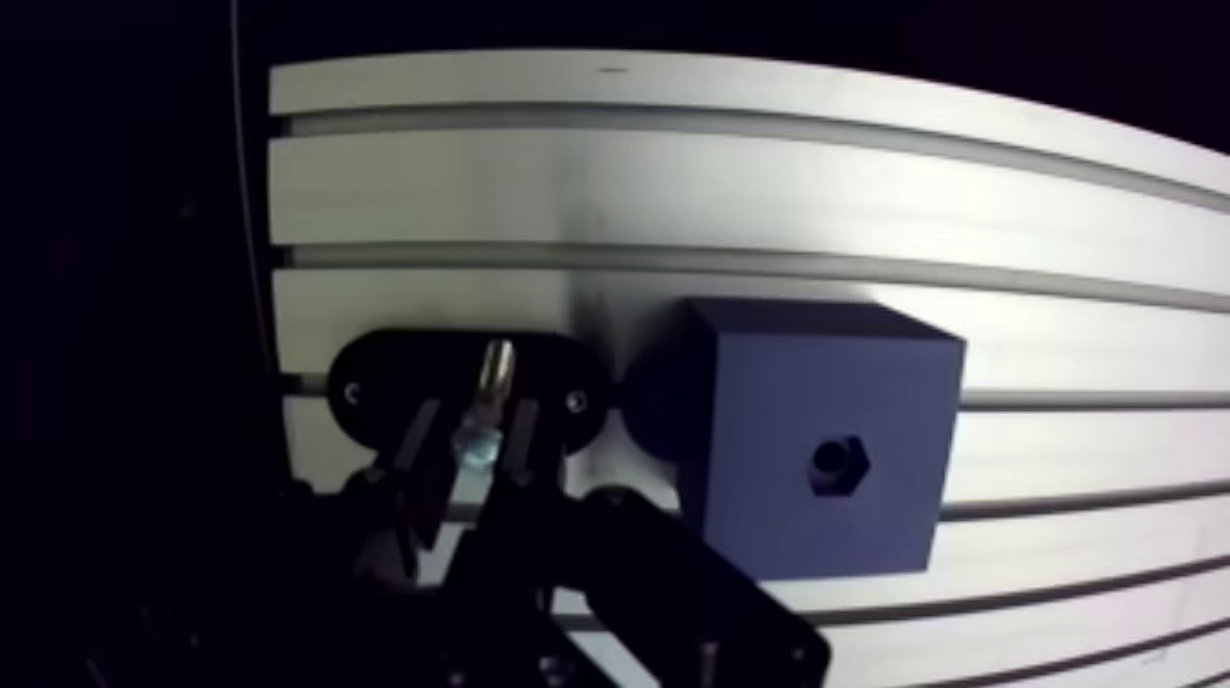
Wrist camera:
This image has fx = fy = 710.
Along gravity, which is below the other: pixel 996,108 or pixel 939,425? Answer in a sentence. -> Of pixel 996,108 and pixel 939,425, pixel 996,108 is lower.
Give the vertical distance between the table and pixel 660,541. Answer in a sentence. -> Pixel 660,541 is 13.9 centimetres above the table.
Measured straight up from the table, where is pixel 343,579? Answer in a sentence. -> Measured up from the table, pixel 343,579 is at 15.9 centimetres.
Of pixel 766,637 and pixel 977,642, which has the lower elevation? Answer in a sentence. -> The one that's lower is pixel 977,642.
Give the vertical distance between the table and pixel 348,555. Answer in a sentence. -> Relative to the table, the height of pixel 348,555 is 15.2 centimetres.
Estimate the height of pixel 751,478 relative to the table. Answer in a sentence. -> Measured up from the table, pixel 751,478 is at 7.0 centimetres.
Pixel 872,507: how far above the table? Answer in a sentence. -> Measured up from the table, pixel 872,507 is at 7.0 centimetres.
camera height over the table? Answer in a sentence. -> The lens's height over the table is 24.7 centimetres.
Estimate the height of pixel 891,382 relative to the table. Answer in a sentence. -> Measured up from the table, pixel 891,382 is at 7.0 centimetres.
